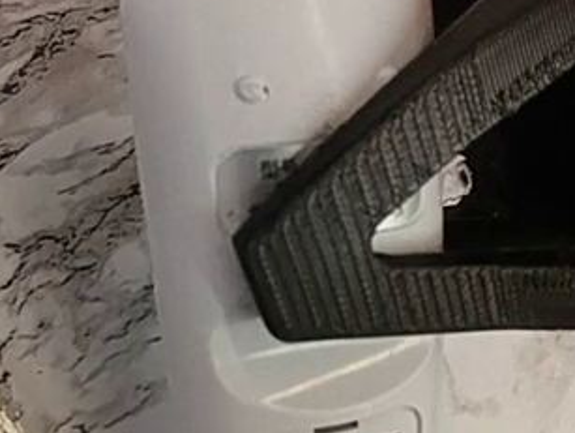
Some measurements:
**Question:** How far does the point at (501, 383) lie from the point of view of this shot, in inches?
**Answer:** 8.6 inches

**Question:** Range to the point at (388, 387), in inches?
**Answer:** 3.5 inches

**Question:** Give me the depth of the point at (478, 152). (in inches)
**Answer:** 4.7 inches

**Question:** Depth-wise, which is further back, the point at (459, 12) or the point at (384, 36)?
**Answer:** the point at (459, 12)

